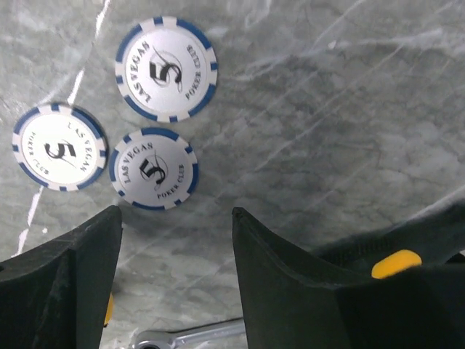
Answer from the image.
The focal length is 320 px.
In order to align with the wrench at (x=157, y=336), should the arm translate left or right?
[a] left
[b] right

[a] left

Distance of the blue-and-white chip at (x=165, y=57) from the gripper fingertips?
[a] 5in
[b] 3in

[b] 3in

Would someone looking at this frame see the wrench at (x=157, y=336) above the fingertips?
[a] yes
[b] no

[b] no

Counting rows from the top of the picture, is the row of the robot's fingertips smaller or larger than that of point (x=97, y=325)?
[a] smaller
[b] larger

[a] smaller

